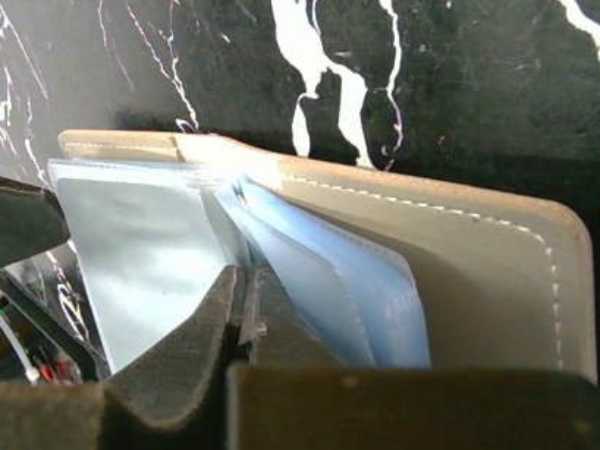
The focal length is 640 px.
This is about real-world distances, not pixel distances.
Input: Please give distance of point (8,21) from point (129,274). A rough figure will do.
Output: About 10 cm
Input: Give me the depth of point (129,274). A rough figure will do.
Output: About 18 cm
Input: Pick the nearer of point (559,74) and point (8,21).
Output: Point (559,74)
Input: How far away from the viewer does point (481,339) sit? A rough figure will do.
Output: About 11 cm
Input: Point (552,164) is how far from the camera? A rough figure will do.
Output: About 9 cm
Input: Are the camera and point (247,197) less than 31 cm apart? (yes/no)
Output: Yes
Input: distance from camera to point (219,356)? A rough figure will do.
Output: About 9 cm
Input: What is the Euclidean distance between point (552,164) and point (247,197)? A rough figure will do.
Output: About 7 cm
